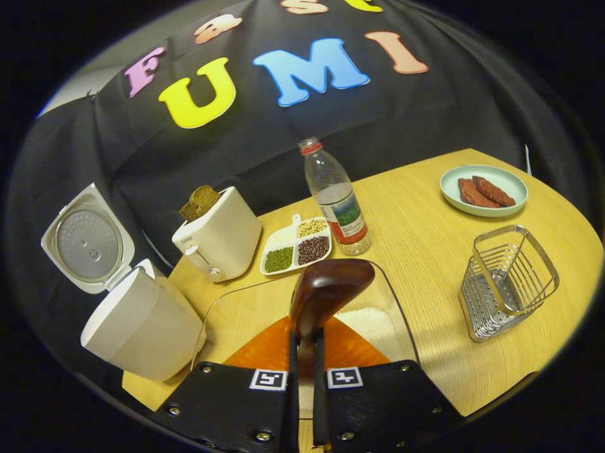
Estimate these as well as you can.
By my estimate, the spot at 321,320 is 94 mm from the camera.
From the lens, the spot at 477,233 is about 245 mm away.
In this photo, of the spot at 267,80 and the spot at 171,266, the one closer to the camera is the spot at 267,80.
